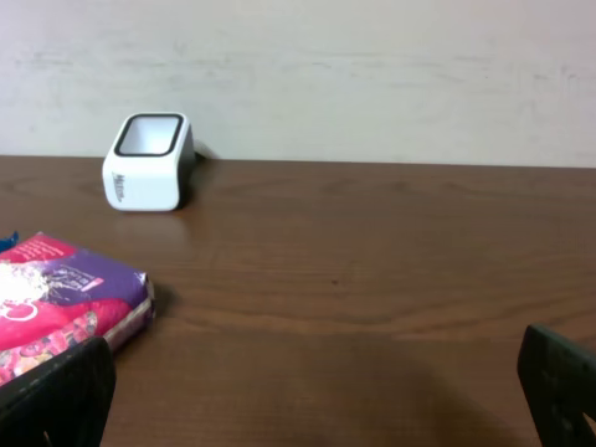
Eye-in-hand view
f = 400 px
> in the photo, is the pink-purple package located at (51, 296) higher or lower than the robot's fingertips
higher
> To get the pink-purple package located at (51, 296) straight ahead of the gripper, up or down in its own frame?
down
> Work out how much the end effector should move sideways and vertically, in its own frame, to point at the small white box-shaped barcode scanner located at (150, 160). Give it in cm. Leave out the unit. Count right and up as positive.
-18.3, -5.7
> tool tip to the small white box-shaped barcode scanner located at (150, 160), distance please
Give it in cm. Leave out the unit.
42.2
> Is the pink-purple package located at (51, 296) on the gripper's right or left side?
left
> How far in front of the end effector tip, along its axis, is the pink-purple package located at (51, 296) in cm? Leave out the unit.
14.9
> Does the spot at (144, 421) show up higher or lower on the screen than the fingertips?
lower
